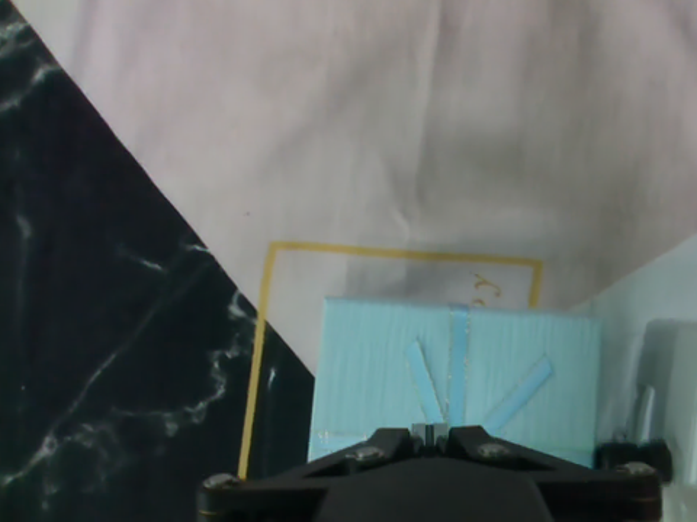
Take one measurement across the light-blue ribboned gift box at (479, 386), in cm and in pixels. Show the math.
Real size: about 14.8 cm
Edges: (316, 378), (596, 393)
Size in the image = sqrt((596 - 316)^2 + (393 - 378)^2) = 280 px
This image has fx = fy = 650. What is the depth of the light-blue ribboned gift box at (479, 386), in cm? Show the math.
Distance from the camera = focal length * real size / size in the image = 650 * 14.8 / 280 = 34.4 cm
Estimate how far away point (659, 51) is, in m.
0.434
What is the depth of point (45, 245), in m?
0.407
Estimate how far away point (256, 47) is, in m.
0.420
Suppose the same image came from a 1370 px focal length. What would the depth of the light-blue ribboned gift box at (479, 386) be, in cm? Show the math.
Distance from the camera = focal length * real size / size in the image = 1370 * 14.8 / 280 = 72.4 cm
